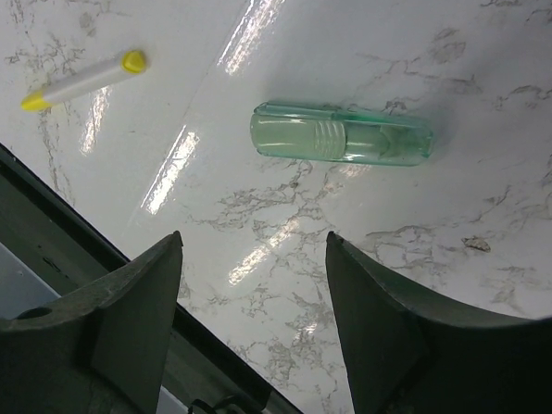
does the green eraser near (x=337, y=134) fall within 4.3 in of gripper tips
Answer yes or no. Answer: Yes
